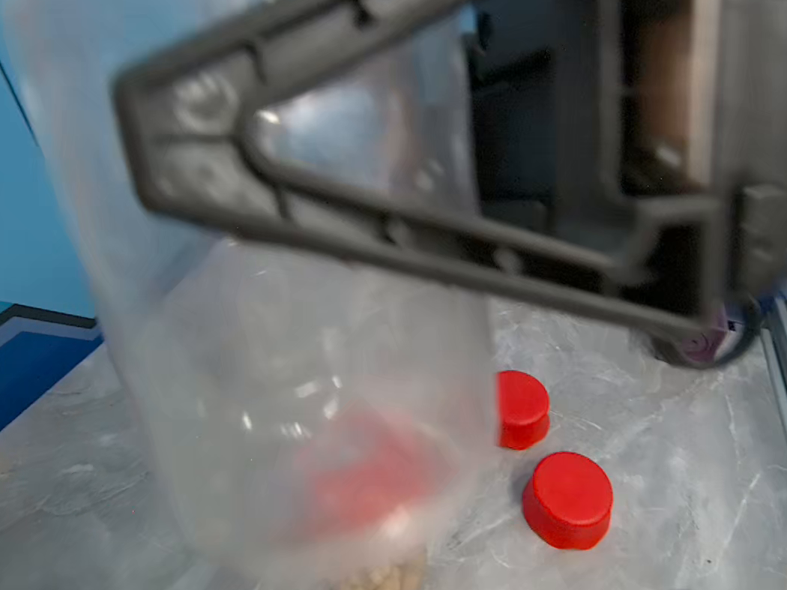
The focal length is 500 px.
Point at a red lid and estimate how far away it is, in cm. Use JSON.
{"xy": [567, 498], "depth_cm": 39.5}
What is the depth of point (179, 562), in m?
0.381
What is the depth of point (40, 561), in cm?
37.9
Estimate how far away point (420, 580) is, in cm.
37.3
